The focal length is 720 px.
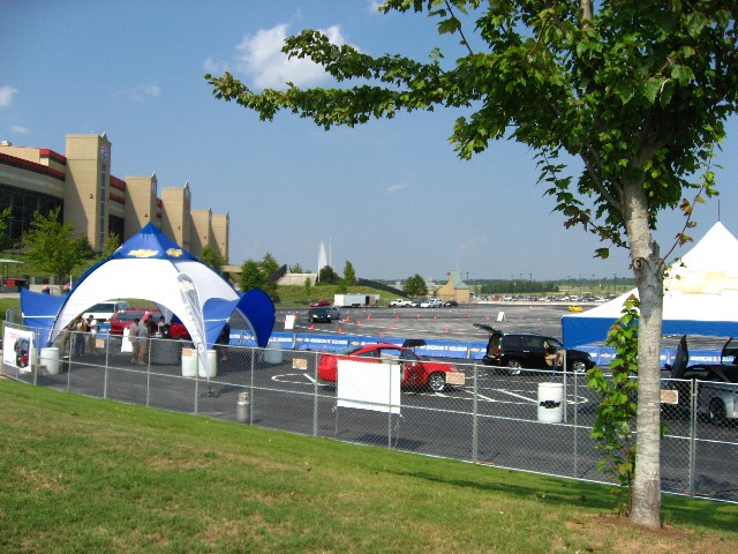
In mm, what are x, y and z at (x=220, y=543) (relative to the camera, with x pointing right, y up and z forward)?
(-1166, -2092, 5684)

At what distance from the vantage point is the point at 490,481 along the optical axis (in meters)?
10.2

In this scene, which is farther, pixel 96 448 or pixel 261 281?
pixel 261 281

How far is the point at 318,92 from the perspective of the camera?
796 cm

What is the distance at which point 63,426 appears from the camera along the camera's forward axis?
9.40m

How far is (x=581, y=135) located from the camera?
6.70 meters

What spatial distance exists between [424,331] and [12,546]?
143 feet

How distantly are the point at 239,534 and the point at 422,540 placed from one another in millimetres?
1506

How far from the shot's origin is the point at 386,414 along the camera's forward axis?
50.4 feet

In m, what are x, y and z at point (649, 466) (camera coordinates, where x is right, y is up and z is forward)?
(2.60, -1.76, 6.69)

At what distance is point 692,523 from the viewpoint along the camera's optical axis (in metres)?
7.64

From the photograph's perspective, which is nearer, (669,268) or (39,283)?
(669,268)

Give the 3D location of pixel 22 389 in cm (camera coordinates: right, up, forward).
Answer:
(-854, -277, 1780)

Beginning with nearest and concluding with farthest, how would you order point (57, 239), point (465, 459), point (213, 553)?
point (213, 553), point (465, 459), point (57, 239)

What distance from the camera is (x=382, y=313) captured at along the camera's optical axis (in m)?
77.6

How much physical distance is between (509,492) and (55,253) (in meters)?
49.1

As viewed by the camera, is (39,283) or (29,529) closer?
(29,529)

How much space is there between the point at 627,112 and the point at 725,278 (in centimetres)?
1152

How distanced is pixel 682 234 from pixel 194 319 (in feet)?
56.1

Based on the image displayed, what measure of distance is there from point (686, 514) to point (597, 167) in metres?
4.41

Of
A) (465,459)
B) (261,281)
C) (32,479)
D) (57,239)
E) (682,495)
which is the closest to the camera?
(32,479)

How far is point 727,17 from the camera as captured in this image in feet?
19.0

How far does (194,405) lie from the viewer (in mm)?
16516
